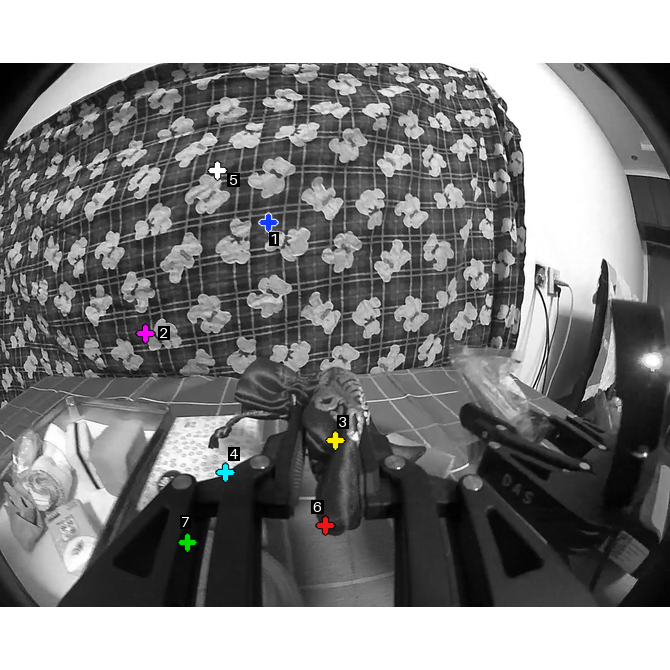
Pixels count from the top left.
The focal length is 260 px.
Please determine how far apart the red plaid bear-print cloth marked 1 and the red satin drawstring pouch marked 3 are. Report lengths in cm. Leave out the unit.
38.8

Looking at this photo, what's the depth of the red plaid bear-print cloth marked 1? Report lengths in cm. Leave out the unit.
37.8

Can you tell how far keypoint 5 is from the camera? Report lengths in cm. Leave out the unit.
31.9

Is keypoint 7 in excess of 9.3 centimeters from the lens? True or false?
False

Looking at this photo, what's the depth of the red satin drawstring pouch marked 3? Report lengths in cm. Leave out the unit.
9.5

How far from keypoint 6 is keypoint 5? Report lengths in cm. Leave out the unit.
47.1

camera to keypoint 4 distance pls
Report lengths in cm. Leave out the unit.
16.4

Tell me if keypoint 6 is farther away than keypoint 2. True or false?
False

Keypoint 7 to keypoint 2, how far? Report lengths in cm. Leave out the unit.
45.6

